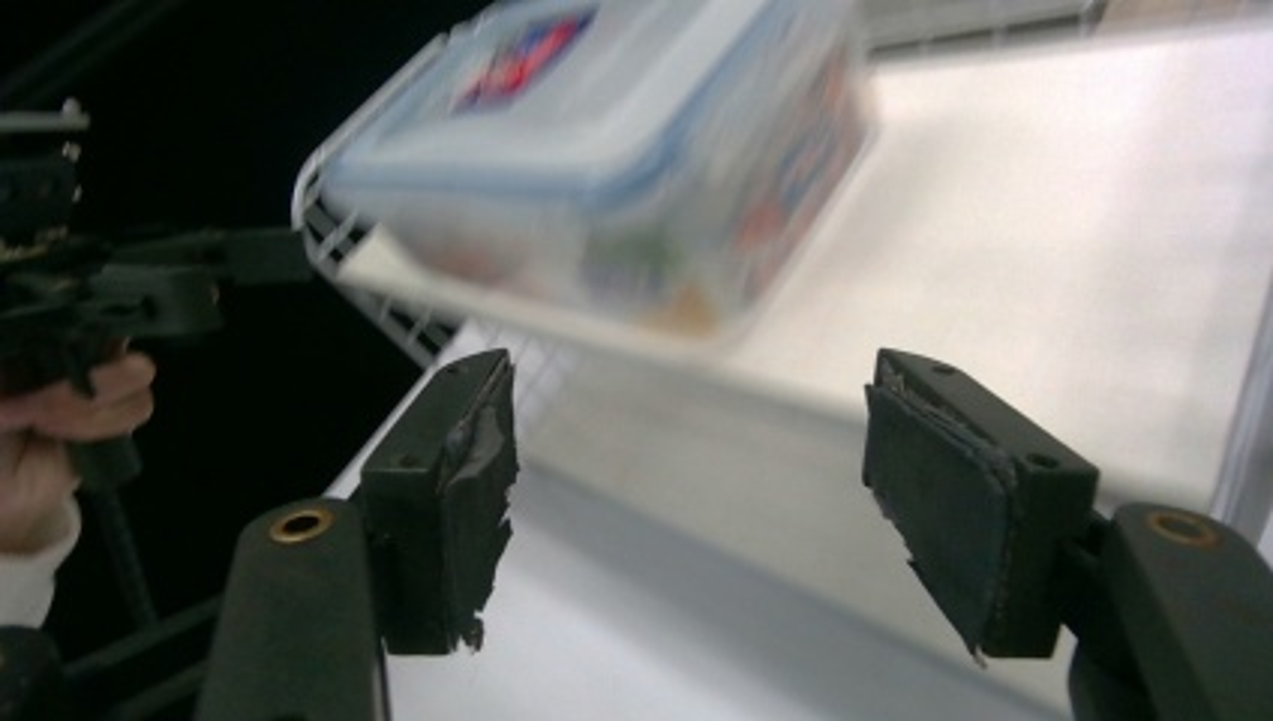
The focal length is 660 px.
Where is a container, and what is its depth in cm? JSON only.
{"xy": [598, 163], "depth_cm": 15.4}
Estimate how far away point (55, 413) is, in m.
0.284
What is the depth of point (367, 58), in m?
1.132
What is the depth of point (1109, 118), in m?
0.191
